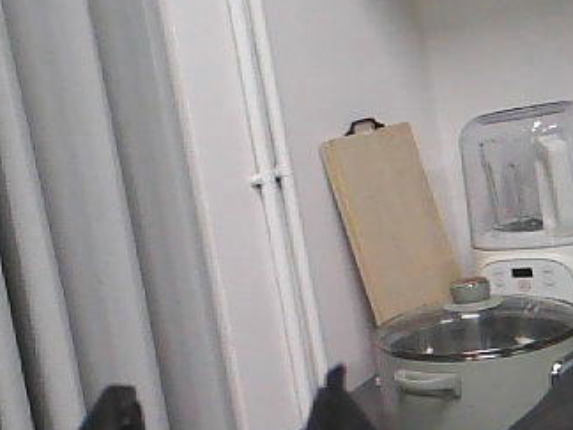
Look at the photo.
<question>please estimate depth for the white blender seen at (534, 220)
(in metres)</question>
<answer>1.42 metres</answer>
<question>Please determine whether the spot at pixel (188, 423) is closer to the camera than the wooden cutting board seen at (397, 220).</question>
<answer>yes</answer>
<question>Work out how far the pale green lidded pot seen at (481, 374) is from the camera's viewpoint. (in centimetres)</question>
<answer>96 centimetres</answer>
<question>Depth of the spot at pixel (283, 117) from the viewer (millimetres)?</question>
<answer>1256 millimetres</answer>
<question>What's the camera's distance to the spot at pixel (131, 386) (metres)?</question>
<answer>0.97 metres</answer>
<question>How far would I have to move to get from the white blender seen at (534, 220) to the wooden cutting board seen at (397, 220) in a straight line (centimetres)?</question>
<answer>21 centimetres</answer>
